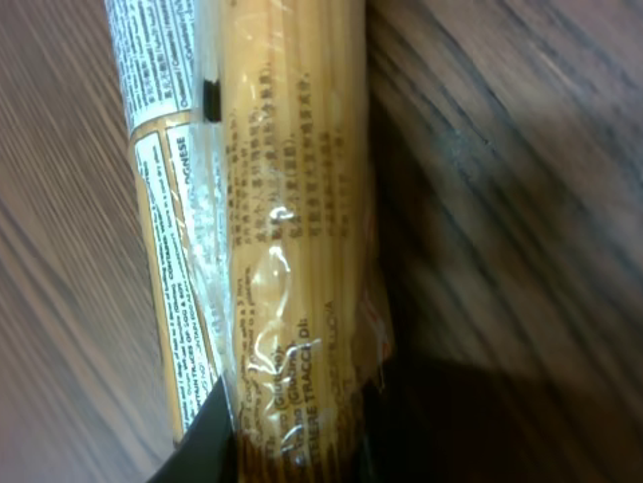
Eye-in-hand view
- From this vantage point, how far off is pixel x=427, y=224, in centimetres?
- About 10.8 centimetres
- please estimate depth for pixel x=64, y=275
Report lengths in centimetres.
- About 16.4 centimetres
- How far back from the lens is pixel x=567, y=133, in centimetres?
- About 9.5 centimetres
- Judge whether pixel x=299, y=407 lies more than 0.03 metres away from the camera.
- Yes
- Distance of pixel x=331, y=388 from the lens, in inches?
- About 2.5 inches
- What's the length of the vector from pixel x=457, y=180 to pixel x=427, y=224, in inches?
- About 0.5 inches
